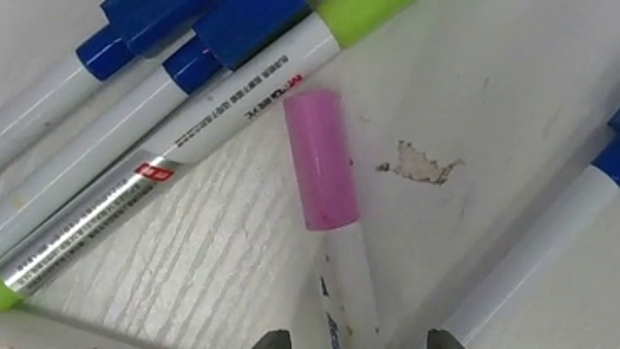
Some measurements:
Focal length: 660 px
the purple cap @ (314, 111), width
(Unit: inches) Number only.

0.5

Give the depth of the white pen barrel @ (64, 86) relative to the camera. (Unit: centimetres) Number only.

14.1

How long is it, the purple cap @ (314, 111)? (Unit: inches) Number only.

1.2

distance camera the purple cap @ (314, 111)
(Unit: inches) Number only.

5.6

